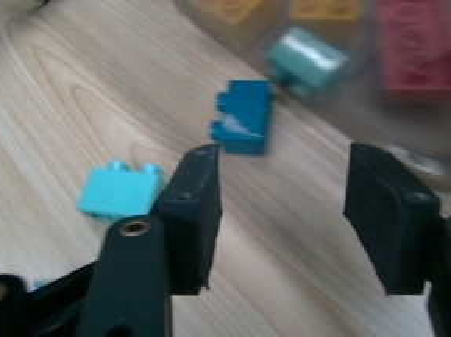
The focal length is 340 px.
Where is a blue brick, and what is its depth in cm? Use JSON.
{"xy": [237, 130], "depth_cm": 14.4}
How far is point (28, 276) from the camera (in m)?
0.14
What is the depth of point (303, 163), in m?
0.15
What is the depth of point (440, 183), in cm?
13.7
